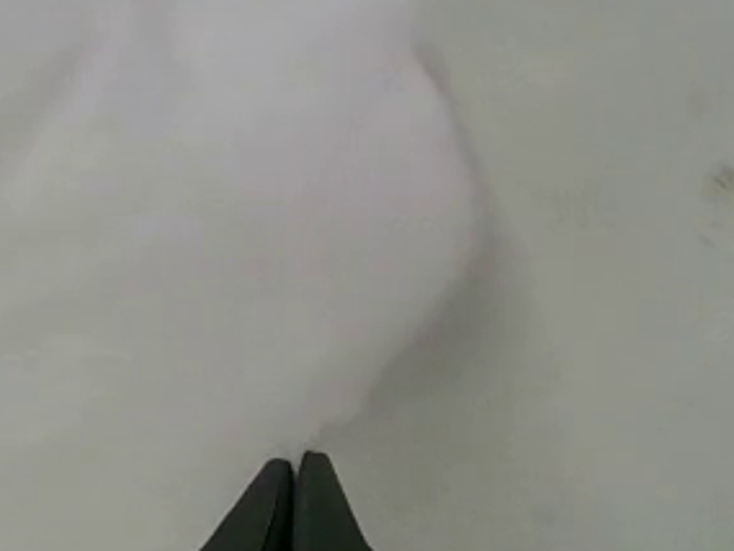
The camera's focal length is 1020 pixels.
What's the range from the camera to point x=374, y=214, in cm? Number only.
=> 37.0
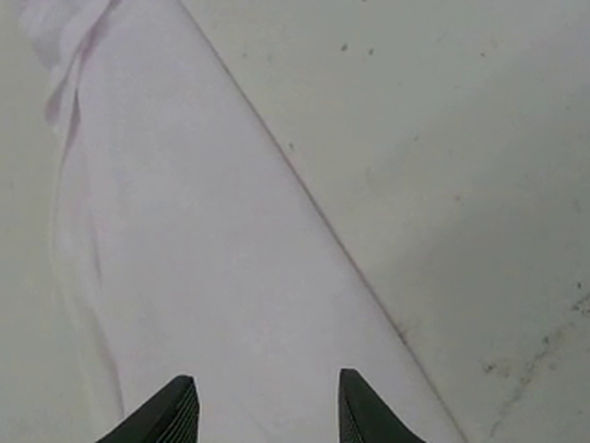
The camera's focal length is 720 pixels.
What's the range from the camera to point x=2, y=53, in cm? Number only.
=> 56.8
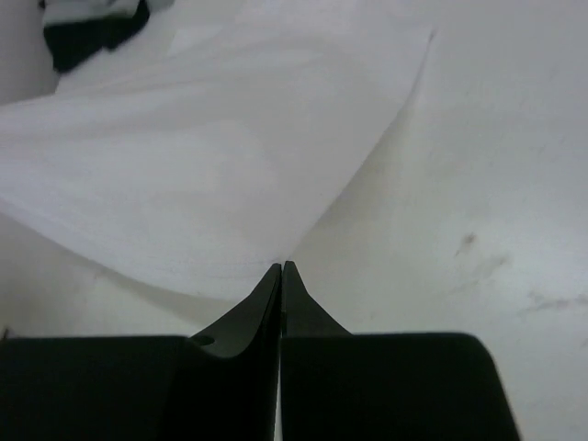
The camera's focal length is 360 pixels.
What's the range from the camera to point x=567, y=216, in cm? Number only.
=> 30.7
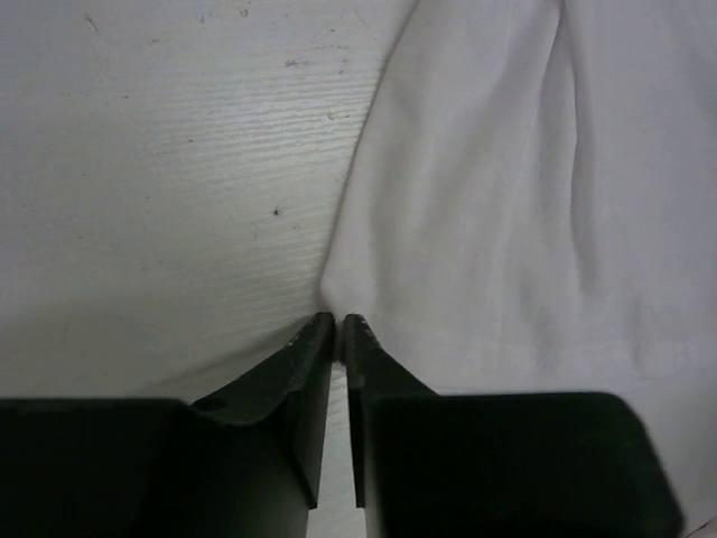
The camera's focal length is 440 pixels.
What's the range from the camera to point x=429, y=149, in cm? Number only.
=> 16.5
